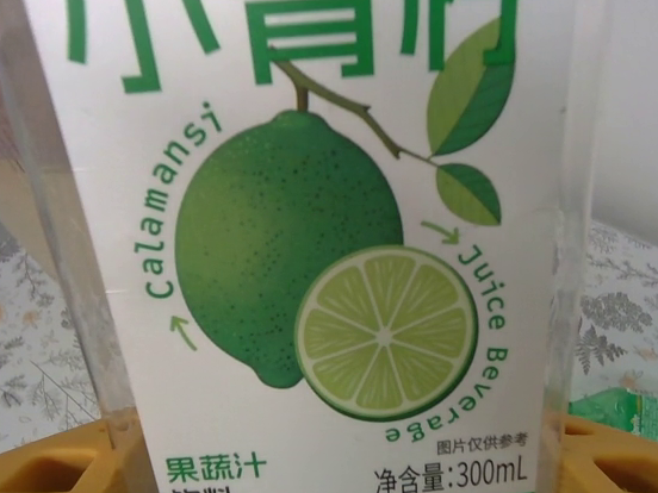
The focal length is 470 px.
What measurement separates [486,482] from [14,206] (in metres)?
0.424

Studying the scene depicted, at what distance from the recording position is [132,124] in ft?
0.158

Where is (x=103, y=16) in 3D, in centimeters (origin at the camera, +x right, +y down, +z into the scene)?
(-2.1, -2.1, 4.4)

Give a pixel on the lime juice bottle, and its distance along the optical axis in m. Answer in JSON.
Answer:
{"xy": [321, 272], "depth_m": 0.054}

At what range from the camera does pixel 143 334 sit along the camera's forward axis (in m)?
0.056

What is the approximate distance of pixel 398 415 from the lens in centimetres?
6.0

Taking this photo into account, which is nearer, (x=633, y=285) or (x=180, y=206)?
(x=180, y=206)

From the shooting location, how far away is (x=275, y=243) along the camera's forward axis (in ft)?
0.173

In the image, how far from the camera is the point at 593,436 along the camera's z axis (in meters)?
0.074

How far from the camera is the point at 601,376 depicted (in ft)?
1.397

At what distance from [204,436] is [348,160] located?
0.040 m

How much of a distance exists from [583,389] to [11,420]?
0.522 m

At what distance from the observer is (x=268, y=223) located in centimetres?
5.2

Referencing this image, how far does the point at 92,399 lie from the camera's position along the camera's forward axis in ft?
1.434

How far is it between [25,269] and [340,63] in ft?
2.055

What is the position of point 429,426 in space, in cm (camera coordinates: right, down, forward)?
(1.3, 2.4, 6.0)

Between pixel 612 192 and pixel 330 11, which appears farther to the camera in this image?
pixel 612 192

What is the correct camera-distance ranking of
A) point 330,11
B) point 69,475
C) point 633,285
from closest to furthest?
point 330,11 < point 69,475 < point 633,285
